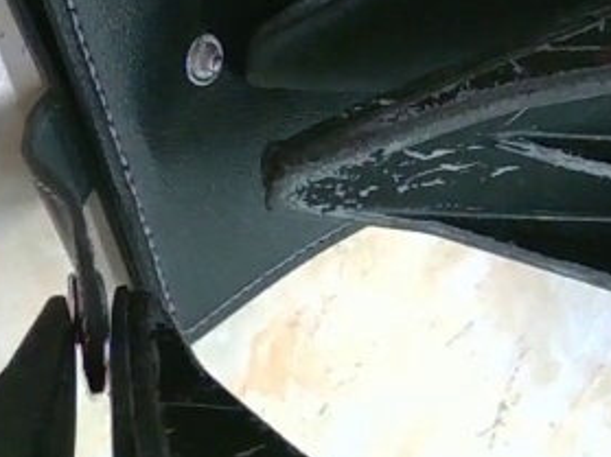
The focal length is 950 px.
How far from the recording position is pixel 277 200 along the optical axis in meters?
0.159

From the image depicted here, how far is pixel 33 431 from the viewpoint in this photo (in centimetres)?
9.0

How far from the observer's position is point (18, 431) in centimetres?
9.0

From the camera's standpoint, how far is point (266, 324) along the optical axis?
8.69 inches

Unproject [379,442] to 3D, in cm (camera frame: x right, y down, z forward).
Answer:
(1.9, 5.9, 27.1)

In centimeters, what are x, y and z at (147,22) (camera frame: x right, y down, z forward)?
(-2.6, -3.4, 15.4)

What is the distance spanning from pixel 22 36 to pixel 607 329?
0.821ft

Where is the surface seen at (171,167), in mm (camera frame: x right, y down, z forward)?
(-24, -11, 169)

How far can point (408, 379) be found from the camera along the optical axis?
0.270m

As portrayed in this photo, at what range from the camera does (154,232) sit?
17.0cm

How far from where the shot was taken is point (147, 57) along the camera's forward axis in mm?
157

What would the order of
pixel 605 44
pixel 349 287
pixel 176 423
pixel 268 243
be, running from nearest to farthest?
pixel 176 423, pixel 605 44, pixel 268 243, pixel 349 287

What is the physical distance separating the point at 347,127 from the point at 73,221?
0.168ft

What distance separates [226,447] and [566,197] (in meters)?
0.093

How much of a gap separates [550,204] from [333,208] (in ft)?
0.118

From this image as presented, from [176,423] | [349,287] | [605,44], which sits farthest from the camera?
[349,287]

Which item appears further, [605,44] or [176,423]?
[605,44]

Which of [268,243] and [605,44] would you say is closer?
[605,44]

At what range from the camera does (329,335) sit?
0.786ft

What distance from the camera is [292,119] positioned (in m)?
0.187

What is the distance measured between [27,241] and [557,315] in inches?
7.81

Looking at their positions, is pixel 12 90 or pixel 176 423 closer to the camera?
pixel 176 423
